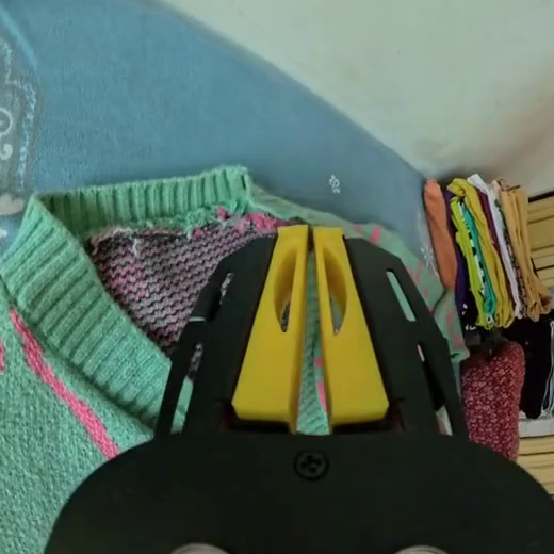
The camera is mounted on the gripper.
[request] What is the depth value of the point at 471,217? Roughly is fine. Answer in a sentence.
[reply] Seen from the camera, the point at 471,217 lies at a depth of 697mm.
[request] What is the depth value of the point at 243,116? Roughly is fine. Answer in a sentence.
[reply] Seen from the camera, the point at 243,116 lies at a depth of 292mm.
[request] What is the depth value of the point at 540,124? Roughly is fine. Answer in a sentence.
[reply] Seen from the camera, the point at 540,124 lies at a depth of 538mm.
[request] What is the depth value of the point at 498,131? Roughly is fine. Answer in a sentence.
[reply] Seen from the camera, the point at 498,131 lies at a depth of 588mm.
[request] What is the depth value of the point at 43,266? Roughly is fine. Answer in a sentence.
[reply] Seen from the camera, the point at 43,266 lies at a depth of 136mm.
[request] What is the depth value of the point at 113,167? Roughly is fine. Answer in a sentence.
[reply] Seen from the camera, the point at 113,167 lies at a depth of 195mm.
